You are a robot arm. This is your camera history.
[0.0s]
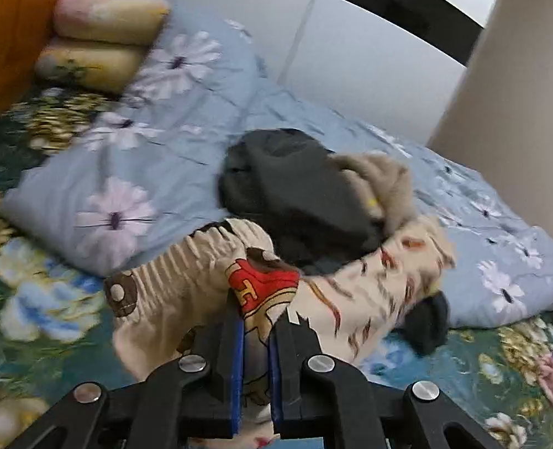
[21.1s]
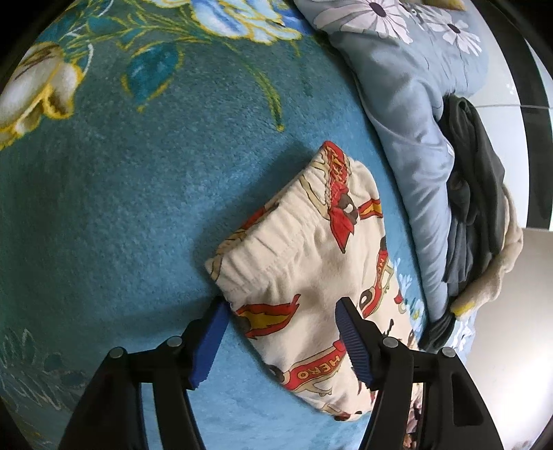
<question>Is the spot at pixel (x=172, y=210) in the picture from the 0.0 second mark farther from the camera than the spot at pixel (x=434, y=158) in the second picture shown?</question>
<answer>yes</answer>
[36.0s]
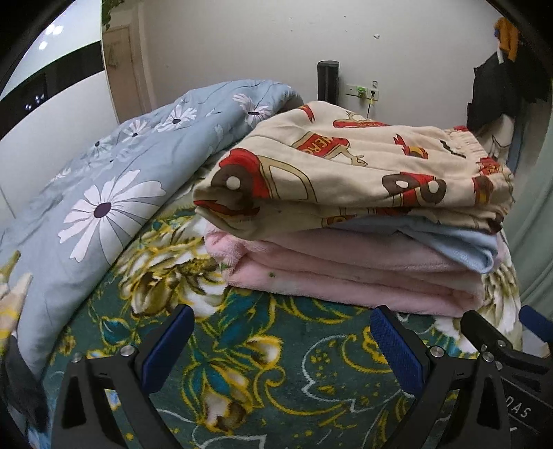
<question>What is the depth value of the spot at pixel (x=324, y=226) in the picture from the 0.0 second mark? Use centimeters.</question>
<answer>54.6</answer>
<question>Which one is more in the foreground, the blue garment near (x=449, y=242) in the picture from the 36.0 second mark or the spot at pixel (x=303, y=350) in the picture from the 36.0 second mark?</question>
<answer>blue garment near (x=449, y=242) in the picture from the 36.0 second mark</answer>
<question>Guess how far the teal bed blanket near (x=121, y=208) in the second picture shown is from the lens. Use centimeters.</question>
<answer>7.9</answer>
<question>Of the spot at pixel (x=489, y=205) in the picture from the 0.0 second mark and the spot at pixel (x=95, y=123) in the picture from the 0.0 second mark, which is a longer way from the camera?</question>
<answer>spot at pixel (x=489, y=205) in the picture from the 0.0 second mark</answer>
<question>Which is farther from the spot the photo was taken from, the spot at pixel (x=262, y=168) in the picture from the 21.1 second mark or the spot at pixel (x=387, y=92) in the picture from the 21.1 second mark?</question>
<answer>spot at pixel (x=387, y=92) in the picture from the 21.1 second mark</answer>
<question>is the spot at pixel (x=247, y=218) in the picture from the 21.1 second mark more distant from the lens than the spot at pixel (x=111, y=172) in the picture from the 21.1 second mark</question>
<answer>yes</answer>
